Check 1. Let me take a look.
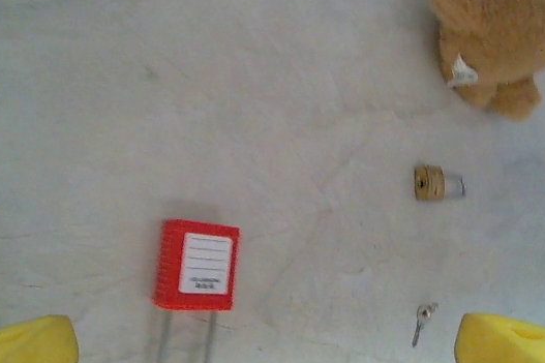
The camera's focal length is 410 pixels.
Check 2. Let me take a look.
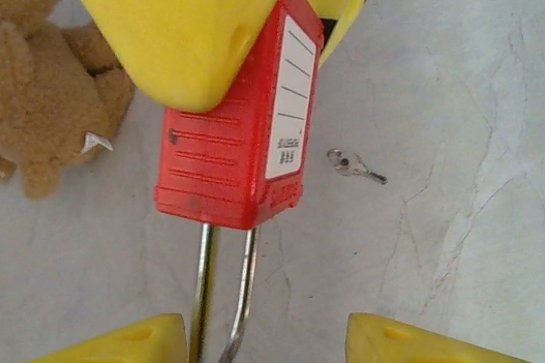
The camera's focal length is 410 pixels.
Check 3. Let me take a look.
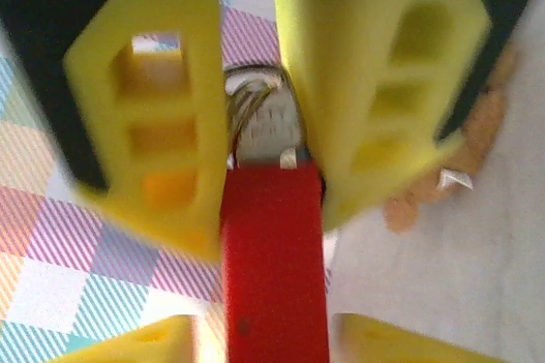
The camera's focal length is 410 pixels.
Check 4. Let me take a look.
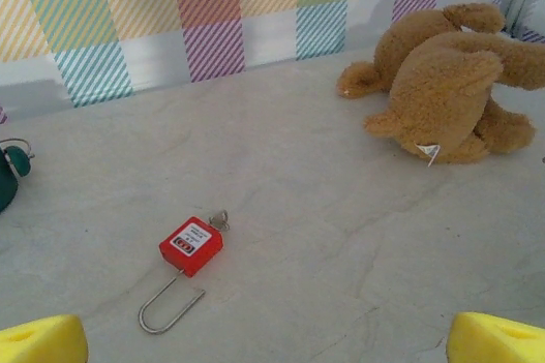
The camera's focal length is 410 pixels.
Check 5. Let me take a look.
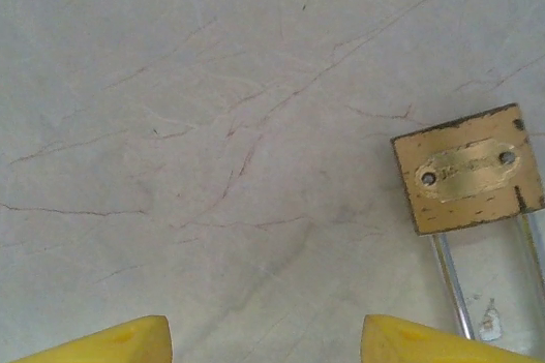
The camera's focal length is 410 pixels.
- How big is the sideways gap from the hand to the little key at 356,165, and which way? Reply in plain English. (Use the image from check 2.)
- The left/right displacement of the little key at 356,165 relative to the tool tip is 0.060 metres to the right.
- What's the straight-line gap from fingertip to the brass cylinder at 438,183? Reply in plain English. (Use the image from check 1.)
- Measured at the fingertips, my distance to the brass cylinder at 438,183 is 0.302 metres.
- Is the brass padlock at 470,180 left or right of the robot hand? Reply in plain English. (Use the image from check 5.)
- The lateral correction needed for the brass padlock at 470,180 is to the right.
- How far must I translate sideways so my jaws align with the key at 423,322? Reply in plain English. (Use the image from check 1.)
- The lateral shift required before the jaws line up with the key at 423,322 is 0.137 metres to the right.
